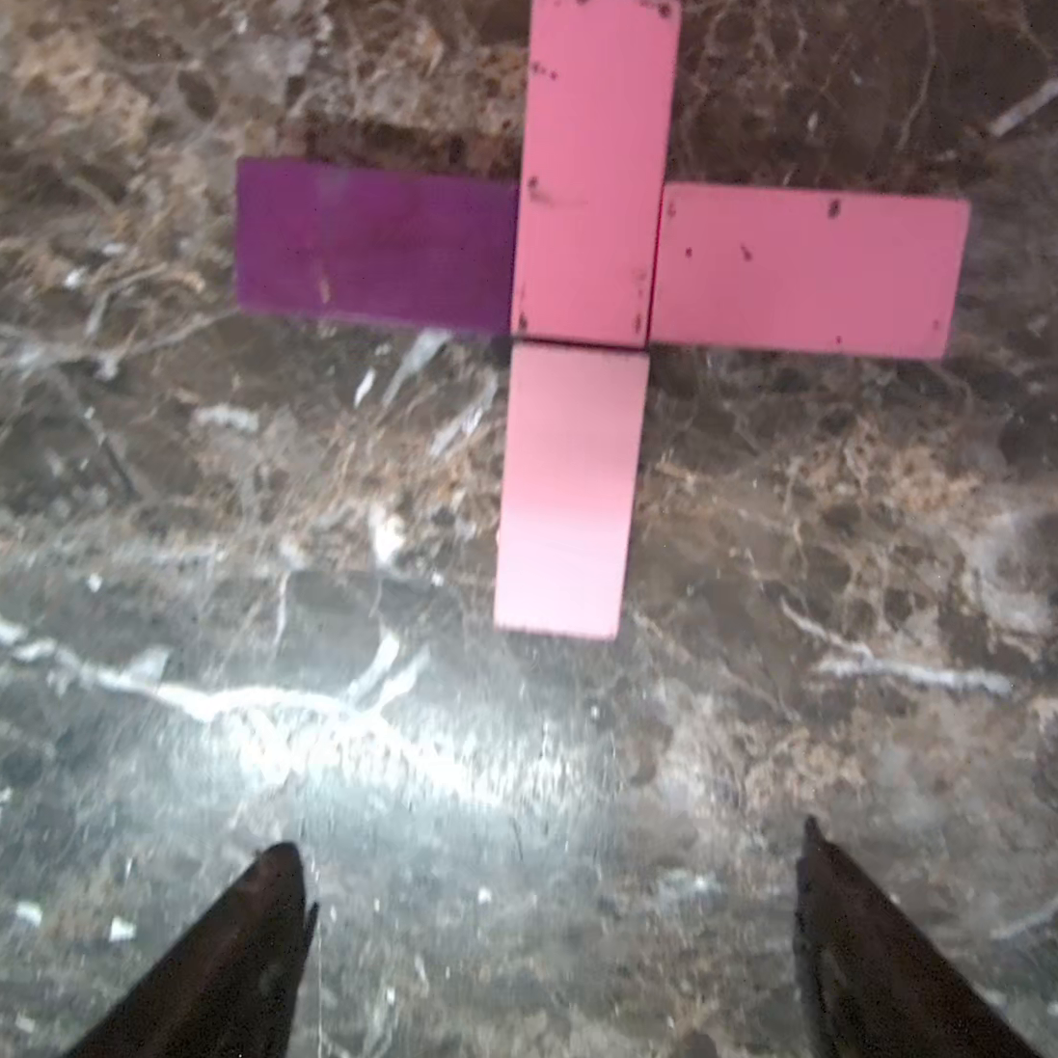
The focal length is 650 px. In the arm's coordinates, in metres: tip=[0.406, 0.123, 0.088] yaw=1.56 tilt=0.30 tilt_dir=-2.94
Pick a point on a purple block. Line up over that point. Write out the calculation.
Purple block: at (357, 242)
Spot straight below the gripper: (568, 657)
Error right in the picture ≈ -0.045 m
Error up in the picture ≈ 0.093 m
Picture right, in the arm's axes = (cos(yaw), sin(yaw)) = (cos(1.56), sin(1.56)) = (0.011, 1.000)
Picture up, in the arm's axes = (-sin(yaw), cos(yaw)) = (-1.000, 0.011)
Move = error right × picture right + error up × picture up = -0.045 × (0.011, 1.000) + 0.093 × (-1.000, 0.011) = (-0.093, -0.044) m
New position = tip + move = (0.406, 0.123) + (-0.093, -0.044) = (0.313, 0.079) m
Length of the move = √((-0.093)² + (-0.044)²) = 0.103 m
Already lined up (within 0.02 m)? 0.103 ≥ 0.02, so no
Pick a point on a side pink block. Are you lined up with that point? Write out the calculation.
Side pink block: at (800, 271)
Spot straight below the gripper: (568, 657)
Error right in the picture ≈ 0.048 m
Error up in the picture ≈ 0.087 m
Picture right, in the arm's axes = (cos(yaw), sin(yaw)) = (cos(1.56), sin(1.56)) = (0.011, 1.000)
Picture up, in the arm's axes = (-sin(yaw), cos(yaw)) = (-1.000, 0.011)
Move = error right × picture right + error up × picture up = 0.048 × (0.011, 1.000) + 0.087 × (-1.000, 0.011) = (-0.086, 0.049) m
New position = tip + move = (0.406, 0.123) + (-0.086, 0.049) = (0.320, 0.172) m
Length of the move = √((-0.086)² + 0.049²) = 0.099 m
Lined up (within 0.02 m)? 0.099 ≥ 0.02, so no
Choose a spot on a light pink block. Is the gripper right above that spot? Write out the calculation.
Light pink block: at (601, 38)
Spot straight below the gripper: (568, 657)
Error right in the picture ≈ 0.007 m
Error up in the picture ≈ 0.128 m
Picture right, in the arm's axes = (cos(yaw), sin(yaw)) = (cos(1.56), sin(1.56)) = (0.011, 1.000)
Picture up, in the arm's axes = (-sin(yaw), cos(yaw)) = (-1.000, 0.011)
Move = error right × picture right + error up × picture up = 0.007 × (0.011, 1.000) + 0.128 × (-1.000, 0.011) = (-0.128, 0.008) m
New position = tip + move = (0.406, 0.123) + (-0.128, 0.008) = (0.278, 0.131) m
Length of the move = √((-0.128)² + 0.008²) = 0.128 m
Lined up (within 0.02 m)? 0.128 ≥ 0.02, so no
